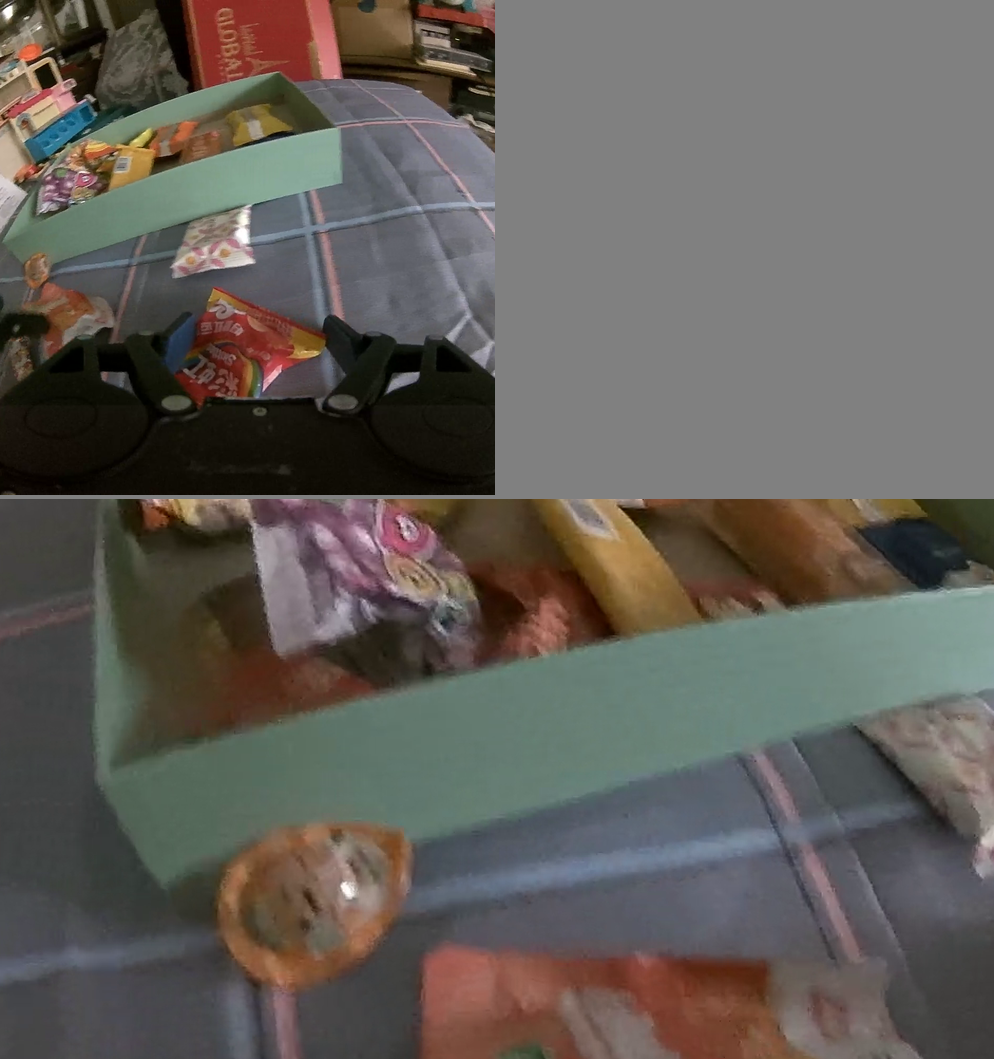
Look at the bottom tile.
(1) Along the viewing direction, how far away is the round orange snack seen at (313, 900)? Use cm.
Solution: 19.0 centimeters.
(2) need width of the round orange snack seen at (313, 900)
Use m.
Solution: 0.047 meters.
